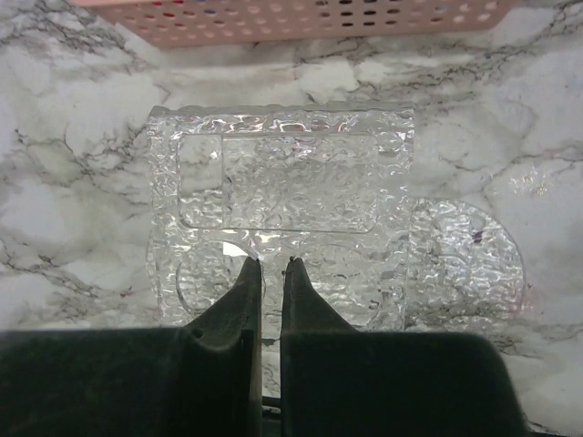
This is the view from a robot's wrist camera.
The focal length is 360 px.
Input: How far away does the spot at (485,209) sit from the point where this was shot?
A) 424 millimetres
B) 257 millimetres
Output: B) 257 millimetres
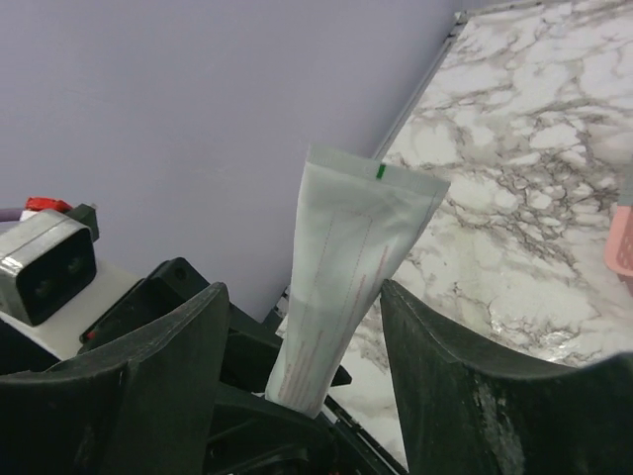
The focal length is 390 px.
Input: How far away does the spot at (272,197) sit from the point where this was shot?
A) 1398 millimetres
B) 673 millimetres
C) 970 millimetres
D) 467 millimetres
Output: B) 673 millimetres
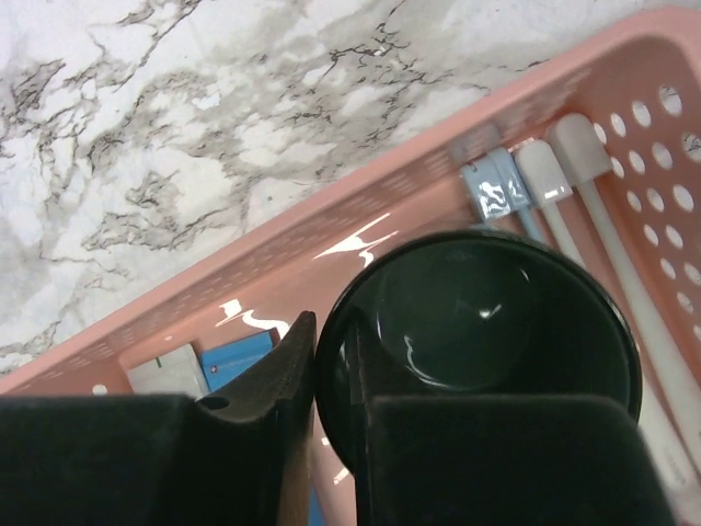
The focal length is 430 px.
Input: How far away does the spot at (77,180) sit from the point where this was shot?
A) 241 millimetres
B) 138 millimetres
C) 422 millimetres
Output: A) 241 millimetres
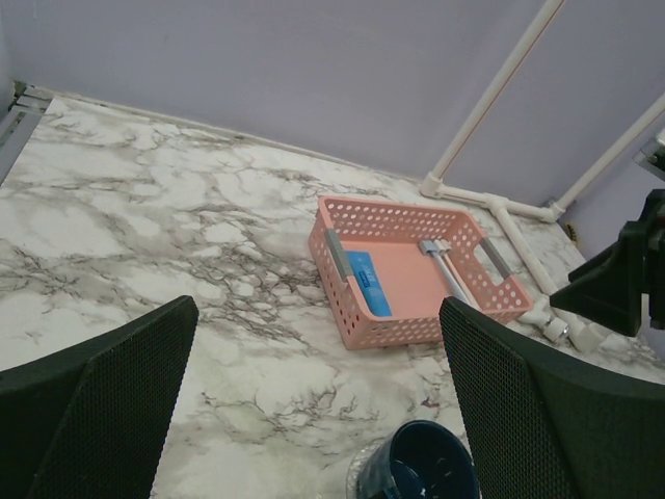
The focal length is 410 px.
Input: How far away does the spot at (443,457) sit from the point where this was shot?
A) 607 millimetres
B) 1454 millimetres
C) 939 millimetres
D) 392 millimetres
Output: D) 392 millimetres
